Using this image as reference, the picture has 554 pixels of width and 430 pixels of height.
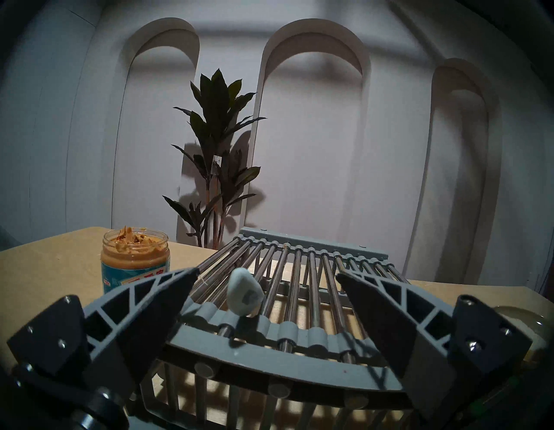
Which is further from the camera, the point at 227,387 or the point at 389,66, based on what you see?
the point at 389,66

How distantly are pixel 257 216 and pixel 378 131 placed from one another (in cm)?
112.4

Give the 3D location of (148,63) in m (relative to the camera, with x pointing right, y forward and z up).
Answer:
(-1.125, 1.666, 1.363)

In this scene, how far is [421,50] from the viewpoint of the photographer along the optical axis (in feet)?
4.322

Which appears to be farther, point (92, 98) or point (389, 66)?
point (92, 98)

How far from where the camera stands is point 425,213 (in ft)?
5.420

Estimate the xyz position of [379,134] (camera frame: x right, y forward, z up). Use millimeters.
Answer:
(770, 1433, 561)

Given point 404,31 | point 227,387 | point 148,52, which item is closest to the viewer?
point 227,387

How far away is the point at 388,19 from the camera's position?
1307mm

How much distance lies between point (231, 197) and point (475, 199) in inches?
83.42

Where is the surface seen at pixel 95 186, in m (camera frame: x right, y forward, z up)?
(-1.561, 1.660, 0.237)

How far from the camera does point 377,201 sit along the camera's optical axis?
4.894 ft

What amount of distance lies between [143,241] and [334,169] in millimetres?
1607

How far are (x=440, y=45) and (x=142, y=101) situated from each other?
8.497 feet

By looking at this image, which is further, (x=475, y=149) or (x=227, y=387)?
(x=475, y=149)

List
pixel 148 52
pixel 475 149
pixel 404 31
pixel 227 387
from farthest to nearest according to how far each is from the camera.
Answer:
pixel 148 52 > pixel 475 149 > pixel 404 31 > pixel 227 387

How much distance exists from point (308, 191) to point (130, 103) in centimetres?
179.3

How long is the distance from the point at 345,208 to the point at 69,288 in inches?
66.21

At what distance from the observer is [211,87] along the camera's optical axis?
3.771ft

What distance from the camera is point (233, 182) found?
4.885 ft

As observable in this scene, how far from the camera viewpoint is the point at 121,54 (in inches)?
59.61

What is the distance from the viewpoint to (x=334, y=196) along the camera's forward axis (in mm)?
1689

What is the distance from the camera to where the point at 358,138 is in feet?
5.196
